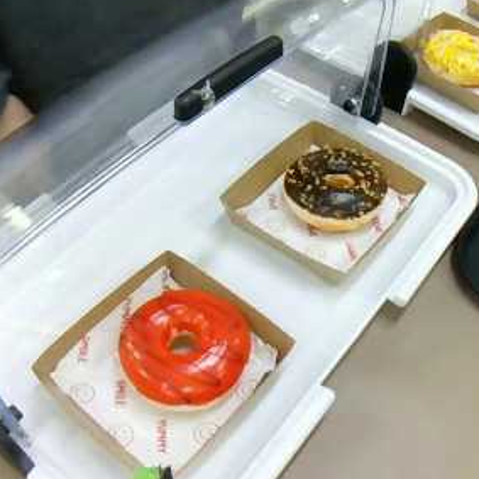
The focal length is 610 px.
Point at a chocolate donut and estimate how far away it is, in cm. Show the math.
Pixel: (334, 185)
Edge pixels: (285, 189), (386, 189)
Span in pixels = 386 - 285 = 101 px
True span ≈ 9.2 cm
Depth = focal length × true span / span in pixels = 610 × 9.2 / 101 = 55.6 cm
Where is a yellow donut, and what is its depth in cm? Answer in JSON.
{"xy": [457, 56], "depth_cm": 68.5}
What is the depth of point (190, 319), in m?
0.44
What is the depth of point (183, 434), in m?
0.42
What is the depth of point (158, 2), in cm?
62.3
